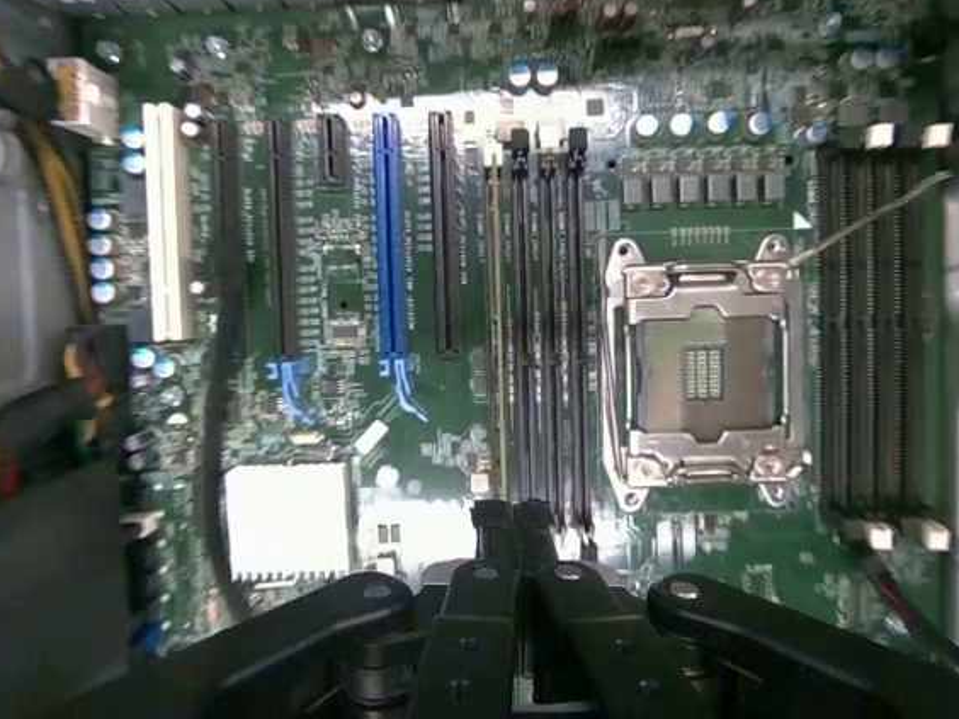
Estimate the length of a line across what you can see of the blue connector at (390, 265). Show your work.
Actual span ≈ 9.0 cm
Opposite edges: (386, 114), (394, 358)
Apparent span = √((394 − 386)² + (358 − 114)²) = 244 px
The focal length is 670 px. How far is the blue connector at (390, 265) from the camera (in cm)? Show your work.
Distance = focal length × actual span / apparent span = 670 × 9.0 / 244 = 24.7 cm
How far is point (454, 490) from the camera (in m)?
0.26
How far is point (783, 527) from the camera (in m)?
0.25
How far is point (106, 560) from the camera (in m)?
0.23
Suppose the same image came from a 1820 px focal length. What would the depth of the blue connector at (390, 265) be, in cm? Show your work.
Distance = focal length × actual span / apparent span = 1820 × 9.0 / 244 = 67.1 cm
